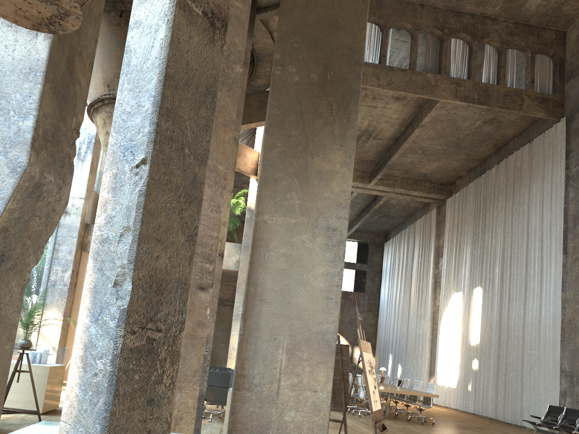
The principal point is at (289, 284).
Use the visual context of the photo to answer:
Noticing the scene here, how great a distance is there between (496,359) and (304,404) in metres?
12.1

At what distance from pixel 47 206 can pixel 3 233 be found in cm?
82

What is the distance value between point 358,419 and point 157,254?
10440mm

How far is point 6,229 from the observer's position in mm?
5332

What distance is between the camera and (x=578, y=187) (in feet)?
43.2

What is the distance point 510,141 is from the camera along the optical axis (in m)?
17.0

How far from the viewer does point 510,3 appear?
13.7 meters

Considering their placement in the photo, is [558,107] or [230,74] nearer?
[230,74]

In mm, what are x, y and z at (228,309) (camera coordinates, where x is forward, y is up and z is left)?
(28687, -1458, 3509)

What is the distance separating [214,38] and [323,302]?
3.72m

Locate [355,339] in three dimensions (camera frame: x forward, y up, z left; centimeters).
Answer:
(2966, -333, -393)

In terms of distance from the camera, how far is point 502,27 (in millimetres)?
14336

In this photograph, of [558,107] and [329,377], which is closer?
[329,377]

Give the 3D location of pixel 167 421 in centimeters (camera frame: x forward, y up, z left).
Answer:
(202, -56, 50)

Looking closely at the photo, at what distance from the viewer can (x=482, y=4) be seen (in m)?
13.9

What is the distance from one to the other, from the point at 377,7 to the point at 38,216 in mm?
11963

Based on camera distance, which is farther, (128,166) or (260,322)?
(260,322)

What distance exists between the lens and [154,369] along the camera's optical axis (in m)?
1.97

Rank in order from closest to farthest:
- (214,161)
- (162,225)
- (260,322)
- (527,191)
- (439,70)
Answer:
1. (162,225)
2. (214,161)
3. (260,322)
4. (439,70)
5. (527,191)

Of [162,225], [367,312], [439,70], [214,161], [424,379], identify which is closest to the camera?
[162,225]

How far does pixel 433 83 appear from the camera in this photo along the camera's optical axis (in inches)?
544

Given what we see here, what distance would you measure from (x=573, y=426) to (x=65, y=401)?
37.2 feet

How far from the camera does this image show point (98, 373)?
1.88 metres
